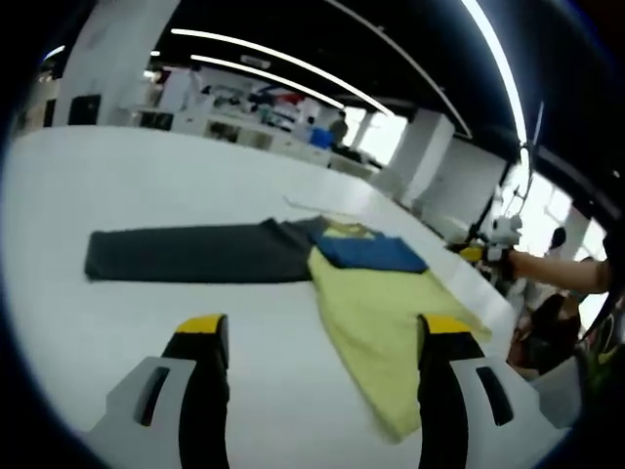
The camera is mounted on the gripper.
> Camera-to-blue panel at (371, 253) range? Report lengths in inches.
16.3 inches
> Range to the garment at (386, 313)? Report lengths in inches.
10.6 inches
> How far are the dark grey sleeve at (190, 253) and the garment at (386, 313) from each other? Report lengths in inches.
10.8 inches
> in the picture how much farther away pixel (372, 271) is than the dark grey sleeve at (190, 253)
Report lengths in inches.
5.4 inches
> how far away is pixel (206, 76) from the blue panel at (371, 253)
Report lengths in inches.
261.6 inches
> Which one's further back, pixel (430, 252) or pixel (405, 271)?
Pixel (430, 252)
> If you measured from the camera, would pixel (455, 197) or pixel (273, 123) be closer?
Pixel (455, 197)
